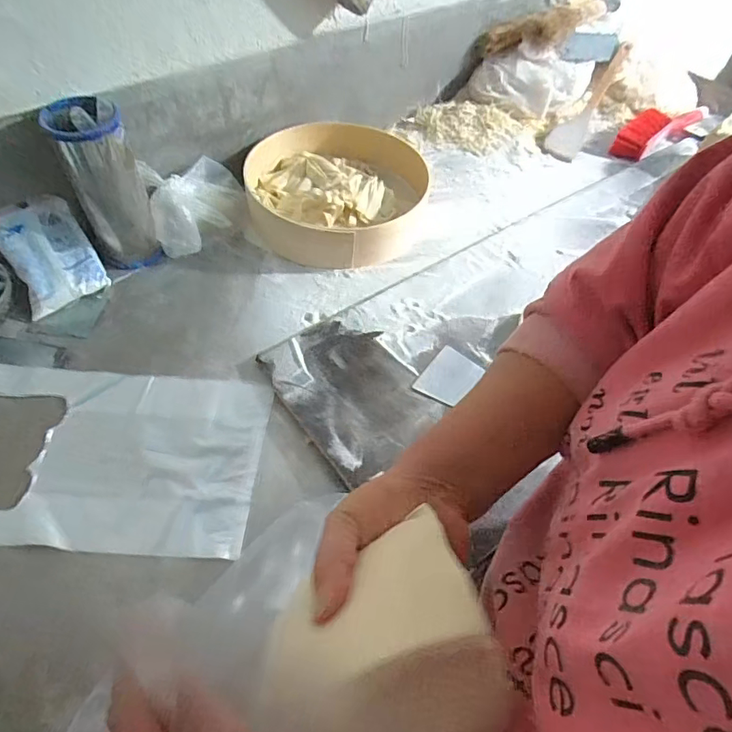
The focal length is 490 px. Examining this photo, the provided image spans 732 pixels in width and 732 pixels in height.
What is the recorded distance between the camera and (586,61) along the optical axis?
1.222m

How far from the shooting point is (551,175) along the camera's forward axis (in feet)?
3.444

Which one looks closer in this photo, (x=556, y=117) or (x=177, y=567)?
(x=177, y=567)

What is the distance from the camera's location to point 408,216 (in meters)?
0.800

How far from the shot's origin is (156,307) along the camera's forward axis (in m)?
0.699

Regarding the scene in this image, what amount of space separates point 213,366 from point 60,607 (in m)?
0.306

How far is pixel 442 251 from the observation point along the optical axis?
848 millimetres

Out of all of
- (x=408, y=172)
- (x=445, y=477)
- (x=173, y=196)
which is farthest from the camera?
(x=408, y=172)

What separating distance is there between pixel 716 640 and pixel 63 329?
0.748 m

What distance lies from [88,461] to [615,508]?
0.548 m

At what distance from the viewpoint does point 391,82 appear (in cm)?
107.9

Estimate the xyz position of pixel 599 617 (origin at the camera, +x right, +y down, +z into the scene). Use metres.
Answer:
(0.089, 0.096, 0.185)

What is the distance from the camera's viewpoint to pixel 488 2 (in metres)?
1.108

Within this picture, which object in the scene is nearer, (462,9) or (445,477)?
(445,477)

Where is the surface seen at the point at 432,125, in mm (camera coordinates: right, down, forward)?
(147, -530, 1099)

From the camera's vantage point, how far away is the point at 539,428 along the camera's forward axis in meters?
0.310

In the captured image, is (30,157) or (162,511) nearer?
(162,511)

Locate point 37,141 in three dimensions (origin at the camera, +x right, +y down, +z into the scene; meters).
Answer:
(-0.409, -0.279, 0.613)

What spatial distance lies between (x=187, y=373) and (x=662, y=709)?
584mm

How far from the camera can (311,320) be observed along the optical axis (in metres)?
0.720

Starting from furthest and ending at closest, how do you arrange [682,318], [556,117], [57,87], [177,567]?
[556,117], [57,87], [177,567], [682,318]

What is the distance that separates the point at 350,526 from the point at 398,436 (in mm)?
311

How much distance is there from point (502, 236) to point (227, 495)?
24.66 inches
